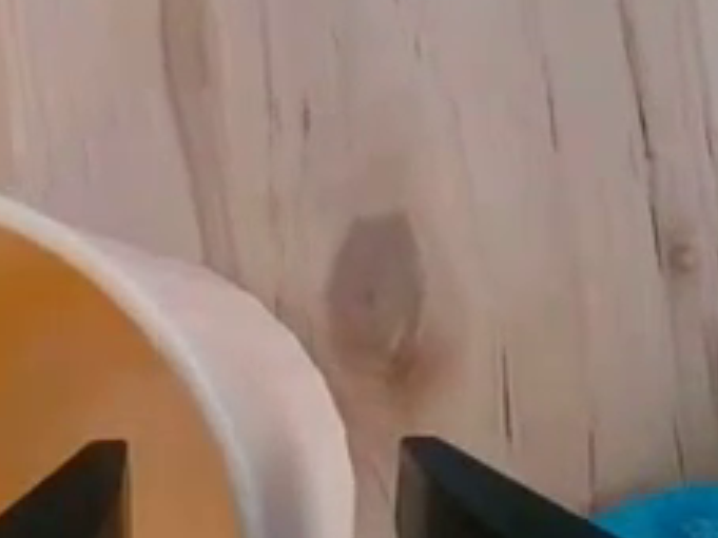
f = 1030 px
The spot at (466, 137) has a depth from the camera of nineteen centimetres.
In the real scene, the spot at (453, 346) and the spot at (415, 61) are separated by five centimetres, point to point.
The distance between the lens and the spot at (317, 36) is nineteen centimetres.
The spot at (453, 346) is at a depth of nineteen centimetres.
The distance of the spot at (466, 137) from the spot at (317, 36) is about three centimetres.
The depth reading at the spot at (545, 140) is nineteen centimetres.
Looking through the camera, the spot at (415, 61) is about nineteen centimetres away.
